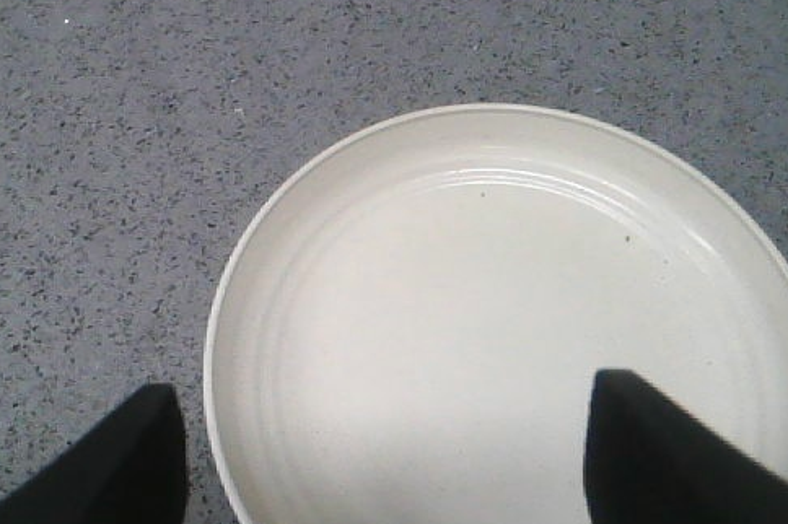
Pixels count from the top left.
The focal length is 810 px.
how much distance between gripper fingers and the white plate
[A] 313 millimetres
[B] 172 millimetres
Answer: B
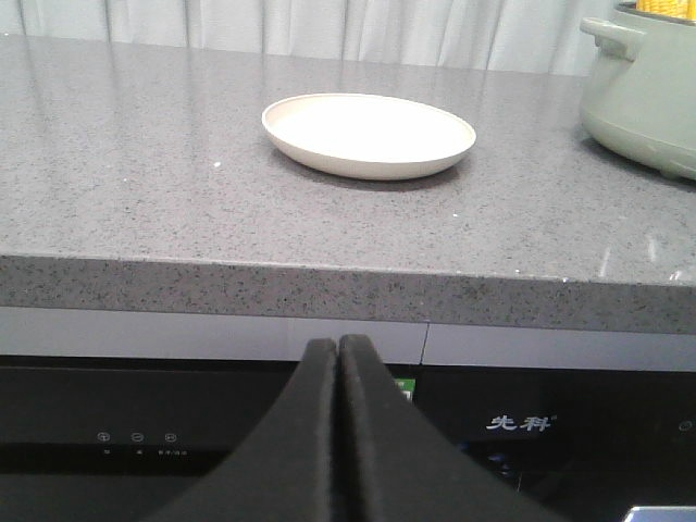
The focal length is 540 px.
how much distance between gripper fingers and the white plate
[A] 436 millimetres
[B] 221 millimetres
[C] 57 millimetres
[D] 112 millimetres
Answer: A
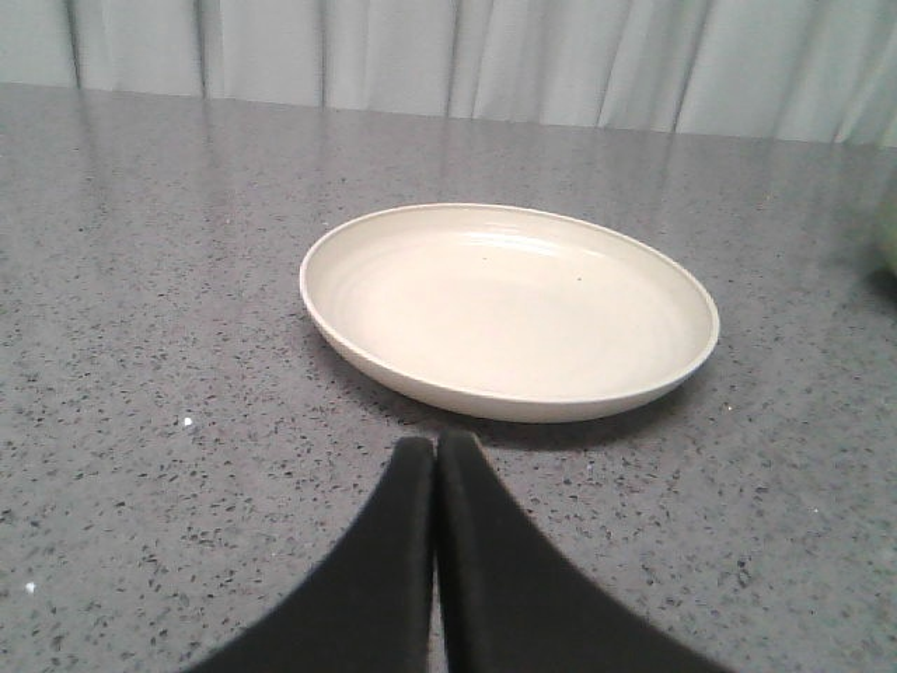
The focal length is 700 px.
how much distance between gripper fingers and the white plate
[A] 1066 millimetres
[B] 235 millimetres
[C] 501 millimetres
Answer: B
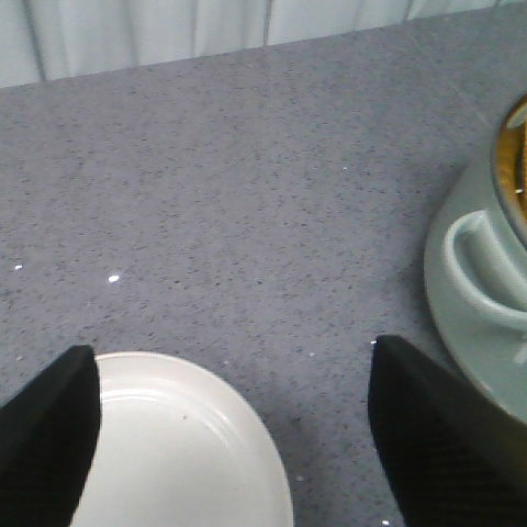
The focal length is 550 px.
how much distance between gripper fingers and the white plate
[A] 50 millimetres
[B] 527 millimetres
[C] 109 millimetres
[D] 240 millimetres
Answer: D
